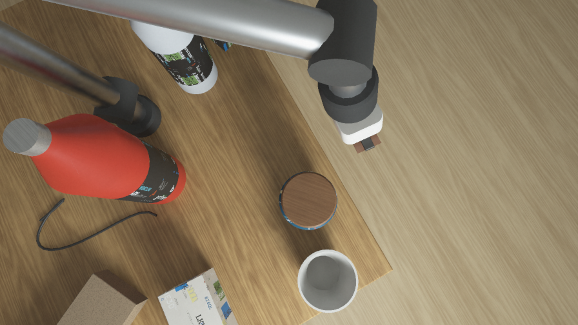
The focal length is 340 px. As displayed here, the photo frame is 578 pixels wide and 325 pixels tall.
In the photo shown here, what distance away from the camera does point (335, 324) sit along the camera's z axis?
1367 millimetres

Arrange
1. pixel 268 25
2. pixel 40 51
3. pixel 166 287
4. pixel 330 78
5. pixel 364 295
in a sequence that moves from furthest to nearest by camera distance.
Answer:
1. pixel 364 295
2. pixel 166 287
3. pixel 40 51
4. pixel 330 78
5. pixel 268 25

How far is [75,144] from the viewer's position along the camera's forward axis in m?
0.322

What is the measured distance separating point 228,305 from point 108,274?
0.661 feet

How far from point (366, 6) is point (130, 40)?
20.51 inches

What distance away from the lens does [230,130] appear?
0.605 meters

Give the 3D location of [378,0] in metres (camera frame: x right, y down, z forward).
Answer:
(0.420, -0.763, 1.602)

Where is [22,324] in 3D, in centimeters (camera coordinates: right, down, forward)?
(-43.4, 26.4, 55.4)

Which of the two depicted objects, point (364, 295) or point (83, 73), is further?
point (364, 295)

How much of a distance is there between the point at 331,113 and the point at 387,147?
3.833ft

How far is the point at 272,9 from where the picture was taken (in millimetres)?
254

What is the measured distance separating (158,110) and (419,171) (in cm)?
118.4

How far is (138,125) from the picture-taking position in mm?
572

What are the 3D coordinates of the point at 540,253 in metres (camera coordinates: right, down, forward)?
(1.039, 0.377, 1.407)

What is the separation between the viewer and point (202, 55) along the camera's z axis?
52.3 cm

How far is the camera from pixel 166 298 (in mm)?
488

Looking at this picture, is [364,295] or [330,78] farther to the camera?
[364,295]

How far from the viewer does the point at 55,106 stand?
61.5cm

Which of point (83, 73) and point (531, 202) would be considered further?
point (531, 202)

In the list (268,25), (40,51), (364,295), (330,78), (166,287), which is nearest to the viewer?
(268,25)

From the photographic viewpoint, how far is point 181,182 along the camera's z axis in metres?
0.570

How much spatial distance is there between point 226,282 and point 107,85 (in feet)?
1.156

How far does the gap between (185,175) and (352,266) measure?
31.6 centimetres
